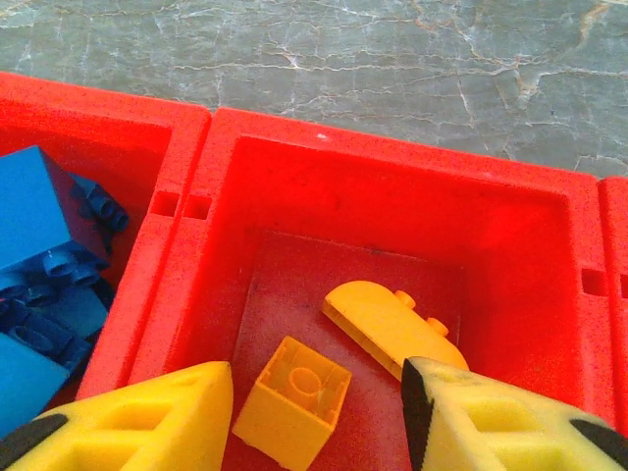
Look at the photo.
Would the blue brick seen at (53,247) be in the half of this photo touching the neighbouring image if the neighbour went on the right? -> no
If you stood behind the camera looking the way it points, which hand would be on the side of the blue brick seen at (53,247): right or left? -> left
